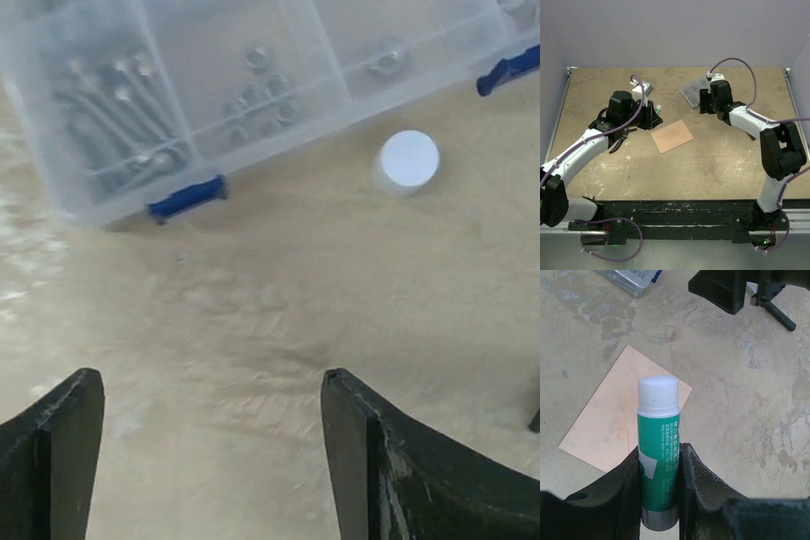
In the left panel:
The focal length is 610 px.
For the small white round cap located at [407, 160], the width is 2.2 centimeters.
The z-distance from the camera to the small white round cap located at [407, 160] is 20.6 centimeters.
